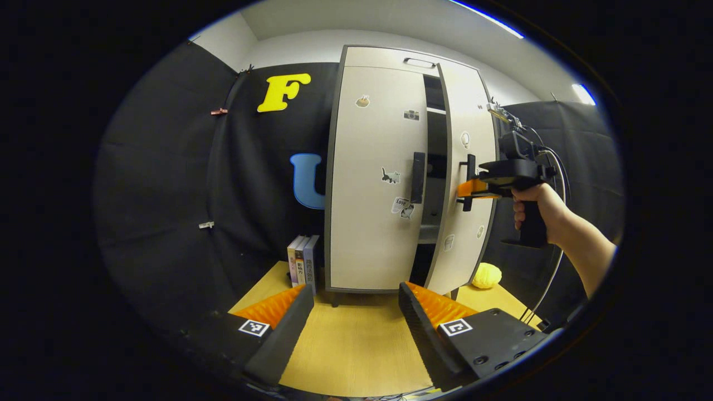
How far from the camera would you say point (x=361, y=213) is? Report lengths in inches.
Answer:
18.9 inches.
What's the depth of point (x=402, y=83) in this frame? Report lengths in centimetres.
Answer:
41.2 centimetres.
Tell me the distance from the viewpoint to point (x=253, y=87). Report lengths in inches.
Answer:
28.2 inches.
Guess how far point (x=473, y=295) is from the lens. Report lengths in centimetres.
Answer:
55.5 centimetres.
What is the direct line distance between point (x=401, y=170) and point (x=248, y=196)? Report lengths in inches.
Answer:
31.5 inches.
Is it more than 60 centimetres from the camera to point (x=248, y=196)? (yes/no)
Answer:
Yes.
